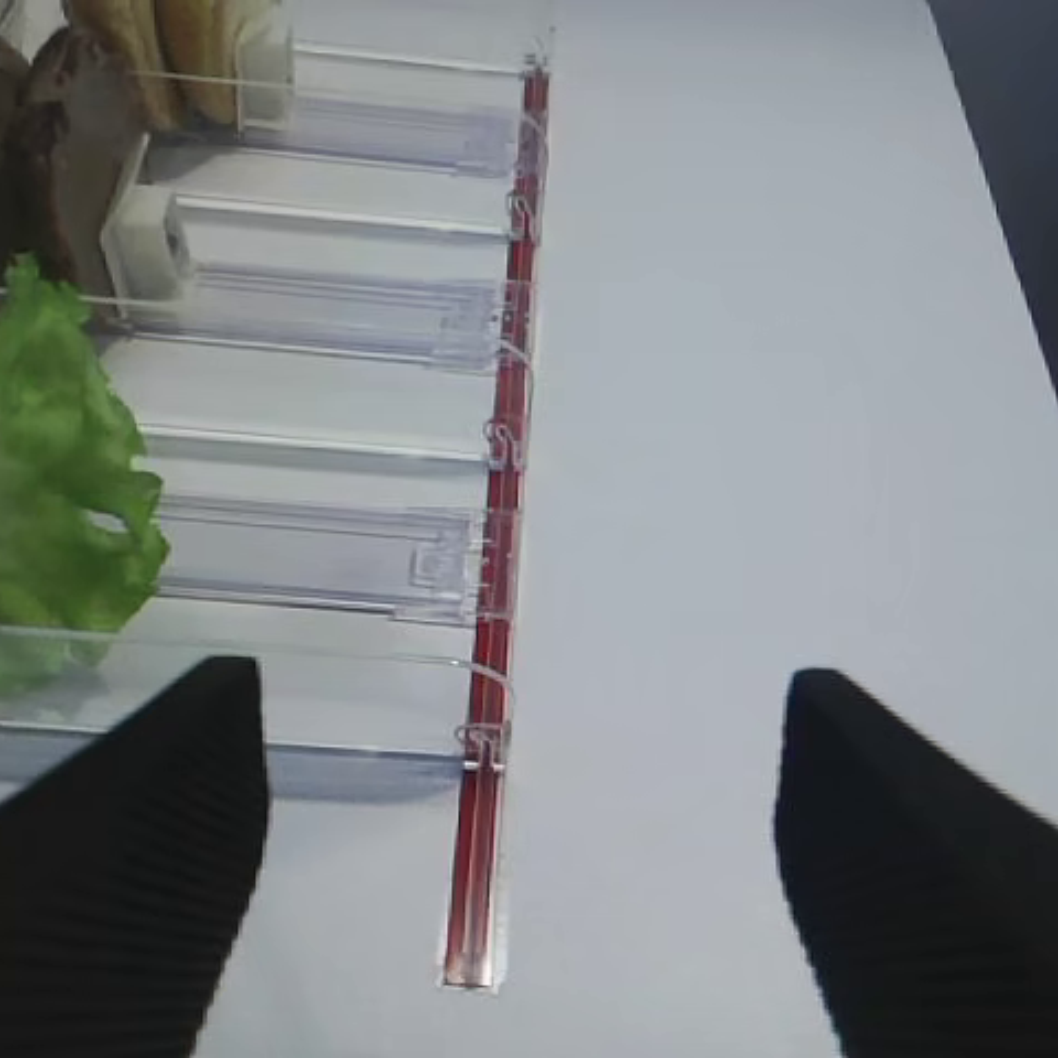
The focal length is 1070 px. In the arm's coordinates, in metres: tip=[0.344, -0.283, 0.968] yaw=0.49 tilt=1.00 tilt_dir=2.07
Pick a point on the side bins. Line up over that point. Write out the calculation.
Side bins: pixel (267, 552)
Where the gripper would land: (542, 1015)
Error right in the picture: about -0.085 m
Error up in the picture: about 0.129 m
Picture right, in the arm's axes = (cos(yaw), sin(yaw)) = (cos(0.49), sin(0.49)) = (0.882, 0.471)
Picture up, in the arm's axes = (-sin(yaw), cos(yaw)) = (-0.471, 0.882)
Move = error right * picture right + error up * picture up = -0.085 * (0.882, 0.471) + 0.129 * (-0.471, 0.882) = (-0.136, 0.074) m
New position = tip + move = (0.344, -0.283) + (-0.136, 0.074) = (0.208, -0.209) m
Length of the move = sqrt((-0.136)^2 + 0.074^2) = 0.155 m
Already lined up (within 0.02 m)? 0.155 >= 0.02, so no
